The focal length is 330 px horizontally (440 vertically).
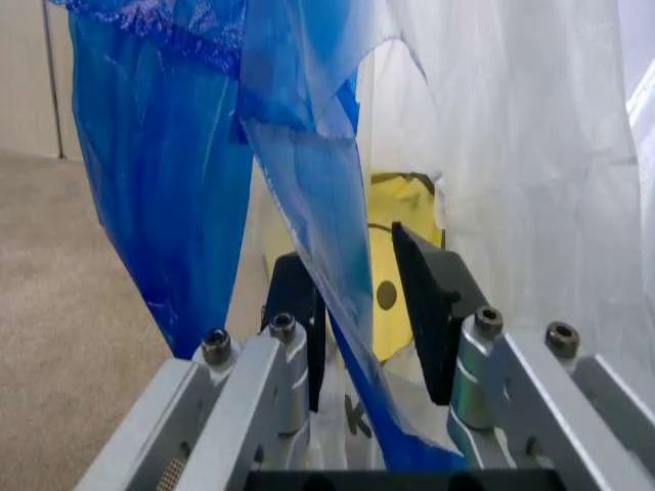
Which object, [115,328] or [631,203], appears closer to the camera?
[631,203]

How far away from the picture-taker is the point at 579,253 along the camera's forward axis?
0.295 meters

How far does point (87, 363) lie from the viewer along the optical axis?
712 mm

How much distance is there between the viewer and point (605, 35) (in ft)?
0.962

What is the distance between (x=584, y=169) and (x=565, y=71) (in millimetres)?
81

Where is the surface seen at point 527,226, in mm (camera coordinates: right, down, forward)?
(212, -17, 341)

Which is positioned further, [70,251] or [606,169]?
[70,251]

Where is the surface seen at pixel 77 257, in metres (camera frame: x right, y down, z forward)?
(-0.792, 0.020, 1.058)

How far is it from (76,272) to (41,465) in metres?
0.578

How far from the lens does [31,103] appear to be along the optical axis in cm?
179.2

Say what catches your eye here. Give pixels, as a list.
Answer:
- bag (307, 173)

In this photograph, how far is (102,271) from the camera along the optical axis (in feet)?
3.326

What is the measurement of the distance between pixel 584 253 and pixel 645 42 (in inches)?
5.29

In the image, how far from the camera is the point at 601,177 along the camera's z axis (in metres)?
0.284

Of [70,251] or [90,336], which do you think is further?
[70,251]

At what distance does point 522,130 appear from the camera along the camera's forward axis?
35.3 centimetres

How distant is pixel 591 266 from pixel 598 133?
0.293 ft

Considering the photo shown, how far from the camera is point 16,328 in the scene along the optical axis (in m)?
0.769
